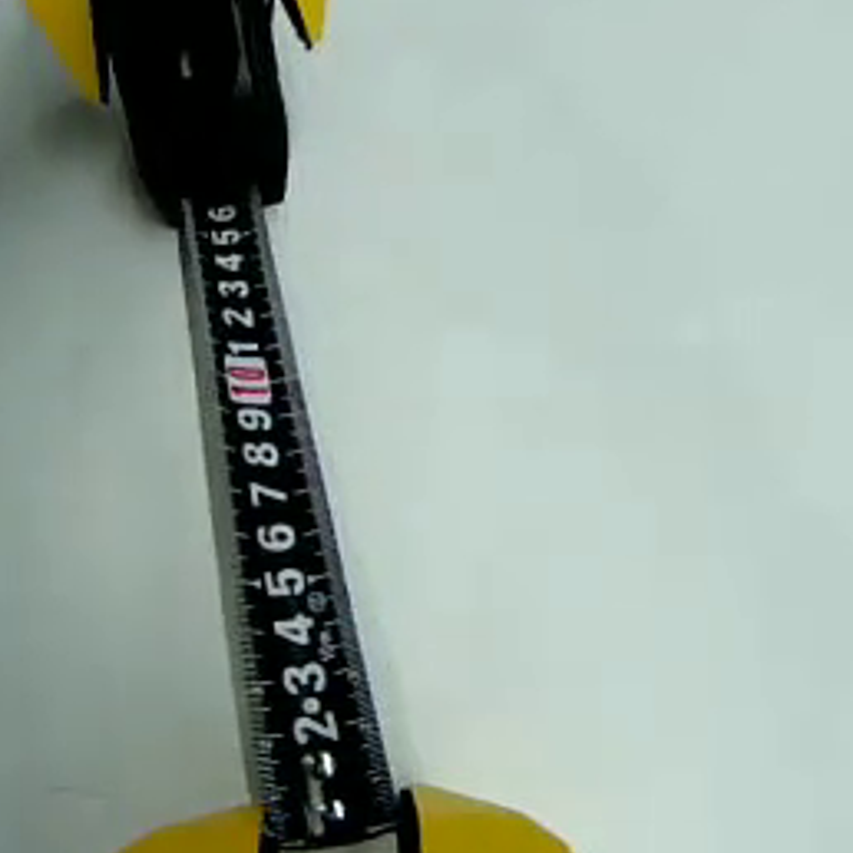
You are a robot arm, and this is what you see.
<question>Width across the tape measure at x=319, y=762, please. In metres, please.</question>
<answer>0.023 m</answer>
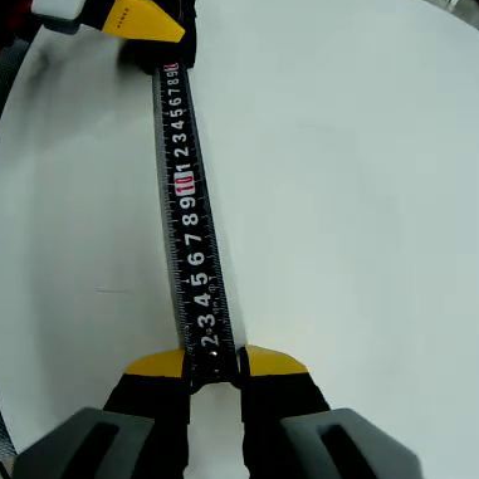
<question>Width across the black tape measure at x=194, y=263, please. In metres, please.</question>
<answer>0.022 m</answer>
